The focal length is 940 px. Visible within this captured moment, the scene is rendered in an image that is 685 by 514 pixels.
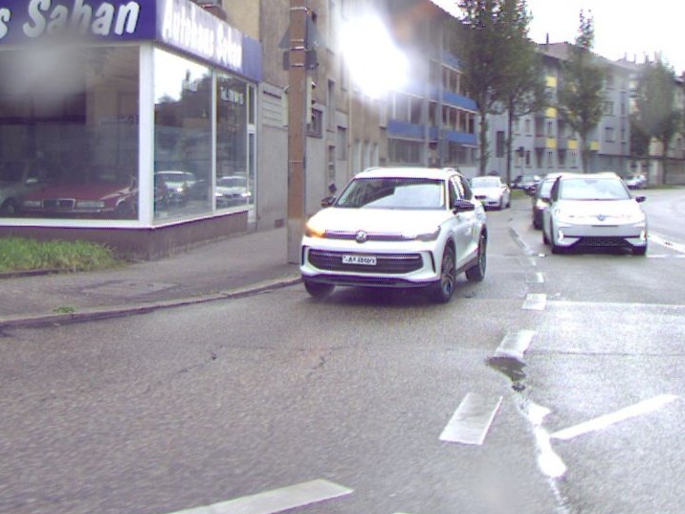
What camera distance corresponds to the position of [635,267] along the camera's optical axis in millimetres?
15144

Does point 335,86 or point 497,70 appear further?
point 497,70

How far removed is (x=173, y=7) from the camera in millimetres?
15933

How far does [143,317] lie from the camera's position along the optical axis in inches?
606

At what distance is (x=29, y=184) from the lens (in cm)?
1620

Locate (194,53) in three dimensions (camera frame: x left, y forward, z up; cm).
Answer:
(288, 1794, 381)

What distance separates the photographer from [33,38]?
15.8 meters

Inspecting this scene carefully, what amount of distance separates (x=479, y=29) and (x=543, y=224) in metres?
36.1

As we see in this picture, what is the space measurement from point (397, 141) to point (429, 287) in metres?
45.5

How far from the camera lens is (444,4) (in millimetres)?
55647

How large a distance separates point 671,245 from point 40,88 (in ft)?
57.6

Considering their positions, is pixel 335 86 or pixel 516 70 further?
pixel 516 70

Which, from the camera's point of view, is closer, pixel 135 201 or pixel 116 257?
pixel 116 257

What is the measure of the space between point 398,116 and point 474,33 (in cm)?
636

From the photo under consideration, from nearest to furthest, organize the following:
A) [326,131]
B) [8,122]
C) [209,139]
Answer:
[209,139], [8,122], [326,131]

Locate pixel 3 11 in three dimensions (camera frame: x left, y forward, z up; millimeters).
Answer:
(5720, 15088, 3961)

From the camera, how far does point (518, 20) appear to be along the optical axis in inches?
2162

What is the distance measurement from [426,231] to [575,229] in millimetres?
8008

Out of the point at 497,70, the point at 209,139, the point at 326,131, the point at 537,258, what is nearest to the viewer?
the point at 537,258

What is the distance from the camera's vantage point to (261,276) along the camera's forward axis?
43.4 feet

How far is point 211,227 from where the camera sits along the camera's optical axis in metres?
19.5

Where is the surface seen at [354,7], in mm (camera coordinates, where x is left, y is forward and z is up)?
(-493, 40735, 10507)

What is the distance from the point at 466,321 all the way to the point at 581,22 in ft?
251
